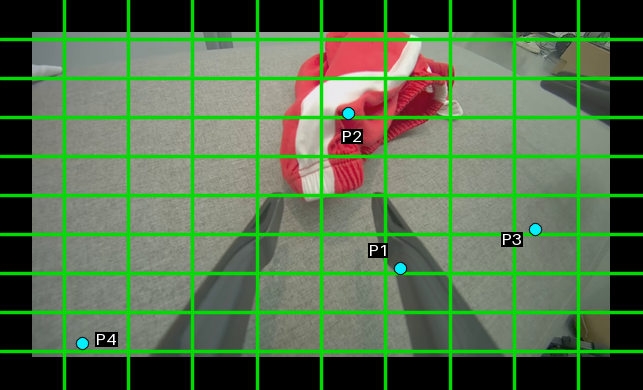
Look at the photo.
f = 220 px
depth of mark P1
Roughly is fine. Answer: 73 mm.
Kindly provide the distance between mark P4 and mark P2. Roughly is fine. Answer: 166 mm.
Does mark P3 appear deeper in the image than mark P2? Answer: Yep.
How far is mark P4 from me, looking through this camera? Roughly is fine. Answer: 94 mm.
